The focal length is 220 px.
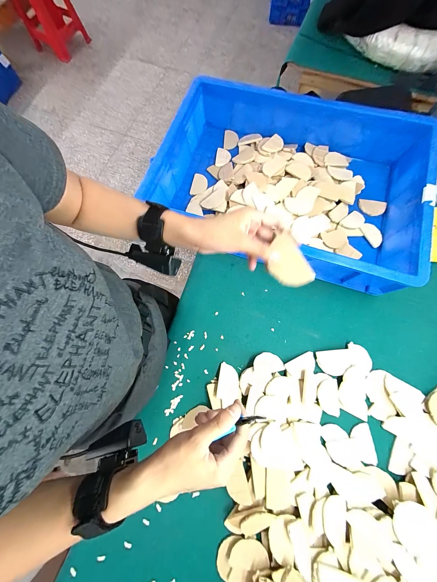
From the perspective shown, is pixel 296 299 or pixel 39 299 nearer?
pixel 39 299

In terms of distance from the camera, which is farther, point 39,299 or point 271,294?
point 271,294

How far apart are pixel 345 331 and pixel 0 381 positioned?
56.0 centimetres

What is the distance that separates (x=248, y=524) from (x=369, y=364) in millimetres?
385

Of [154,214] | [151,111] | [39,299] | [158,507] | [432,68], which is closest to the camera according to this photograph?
[39,299]

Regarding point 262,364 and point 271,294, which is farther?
point 271,294

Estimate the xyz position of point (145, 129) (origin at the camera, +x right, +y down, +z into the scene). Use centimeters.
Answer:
(-56.7, -126.0, 167.8)

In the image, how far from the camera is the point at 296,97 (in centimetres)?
53.2

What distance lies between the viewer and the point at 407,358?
1.568 feet

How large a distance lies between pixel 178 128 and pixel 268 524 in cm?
89.5

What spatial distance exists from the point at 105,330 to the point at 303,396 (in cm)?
41.0

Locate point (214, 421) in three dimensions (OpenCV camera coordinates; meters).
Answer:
(-0.004, 0.138, 0.227)

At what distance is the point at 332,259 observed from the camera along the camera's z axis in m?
0.419

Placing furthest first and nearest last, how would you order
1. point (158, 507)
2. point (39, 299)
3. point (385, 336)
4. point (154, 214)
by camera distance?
point (385, 336)
point (158, 507)
point (154, 214)
point (39, 299)

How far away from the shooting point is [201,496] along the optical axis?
41.9 centimetres

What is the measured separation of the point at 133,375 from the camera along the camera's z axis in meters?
0.288

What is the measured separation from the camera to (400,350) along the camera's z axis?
1.585 ft

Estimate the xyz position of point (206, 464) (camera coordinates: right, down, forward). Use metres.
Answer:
(-0.012, 0.179, 0.221)

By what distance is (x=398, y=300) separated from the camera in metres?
0.509

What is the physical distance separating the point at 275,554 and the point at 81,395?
454 millimetres

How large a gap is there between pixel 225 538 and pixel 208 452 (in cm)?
33.1

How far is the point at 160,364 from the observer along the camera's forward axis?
0.397 m

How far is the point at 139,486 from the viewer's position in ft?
0.689
